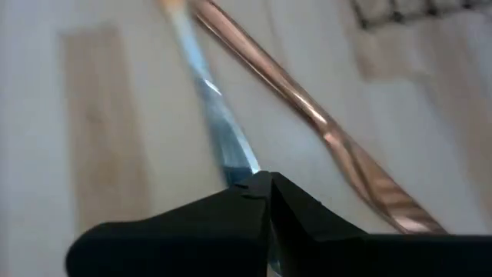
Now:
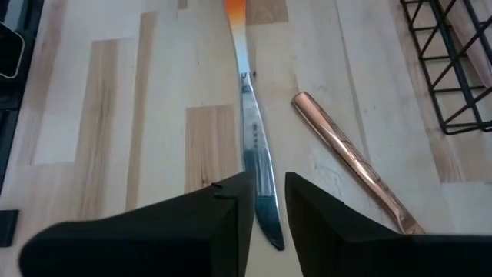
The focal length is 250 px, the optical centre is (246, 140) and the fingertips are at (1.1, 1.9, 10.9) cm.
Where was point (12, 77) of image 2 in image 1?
out of view
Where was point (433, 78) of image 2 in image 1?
out of view
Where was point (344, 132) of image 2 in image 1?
[255, 39]
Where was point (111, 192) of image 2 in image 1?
out of view
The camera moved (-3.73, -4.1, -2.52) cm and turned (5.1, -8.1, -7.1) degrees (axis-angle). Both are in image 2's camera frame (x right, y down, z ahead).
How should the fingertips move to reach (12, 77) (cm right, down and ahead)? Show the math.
In image 1: out of view, so can't triangulate
Depth by eye ≈ 20.0 cm
Right of the camera ≈ -18.9 cm
Down from the camera ≈ -5.1 cm
Offset = (right, down, depth) − fingertips = (-18.9, -5.1, 20.0) − (1.1, 1.9, 10.9) = (-20.0, -7.0, 9.1) cm
If I closed now, would that point be between the fingertips? no
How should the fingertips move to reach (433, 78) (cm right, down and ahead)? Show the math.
In image 1: out of view, so can't triangulate
Depth by eye ≈ 19.2 cm
Right of the camera = (x − centre x) × depth / focal length = (433 − 246) × 19.2 / 250 = 14.4 cm
Down from the camera = (y − centre y) × depth / focal length = (78 − 140) × 19.2 / 250 = -4.8 cm
Offset = (right, down, depth) − fingertips = (14.4, -4.8, 19.2) − (1.1, 1.9, 10.9) = (13.3, -6.7, 8.3) cm
If I closed now, would that point be between the fingertips? no
